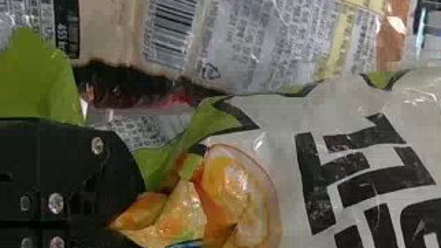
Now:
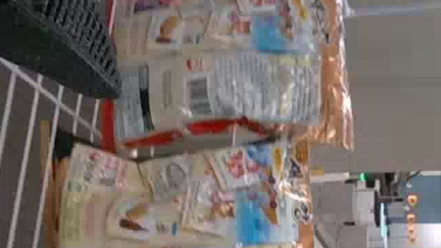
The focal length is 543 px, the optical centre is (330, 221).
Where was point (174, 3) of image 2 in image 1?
out of view
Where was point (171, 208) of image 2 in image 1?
out of view
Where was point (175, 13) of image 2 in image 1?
out of view
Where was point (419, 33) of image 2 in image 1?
out of view
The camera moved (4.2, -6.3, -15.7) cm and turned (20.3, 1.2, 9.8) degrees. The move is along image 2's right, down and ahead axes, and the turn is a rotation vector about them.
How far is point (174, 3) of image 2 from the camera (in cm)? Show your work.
Match in image 1: out of view, so can't triangulate
Estimated depth ≈ 46.0 cm
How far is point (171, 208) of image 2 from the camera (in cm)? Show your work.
Match in image 1: out of view, so can't triangulate
Estimated depth ≈ 38.1 cm
